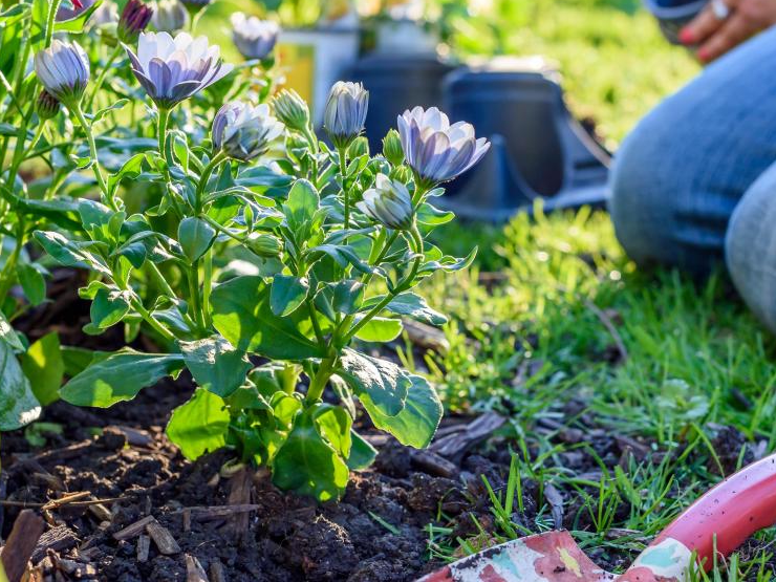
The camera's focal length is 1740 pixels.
Prompt: Looking at this picture, how long is the green leaf @ (119, 376) (cm)?
Response: 7.3

Prompt: Would you mind estimating how wide the flowering plant @ (275, 285) is (cm)?
Response: 22.5

Prompt: open gripper how much for the green leaf @ (119, 376) (cm)?
Response: 2.7

